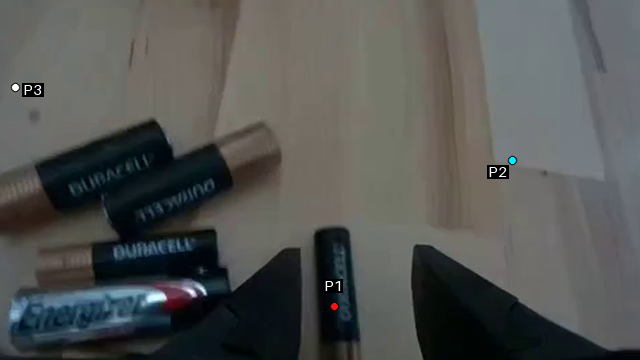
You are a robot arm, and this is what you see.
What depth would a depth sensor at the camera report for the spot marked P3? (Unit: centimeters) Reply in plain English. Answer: The depth is 12.9 cm.
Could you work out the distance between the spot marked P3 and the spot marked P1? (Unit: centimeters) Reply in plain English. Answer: It comes to 11.4 cm.
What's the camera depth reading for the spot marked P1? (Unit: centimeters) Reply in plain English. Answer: Maybe 11.0 cm.
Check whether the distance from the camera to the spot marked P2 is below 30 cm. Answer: yes
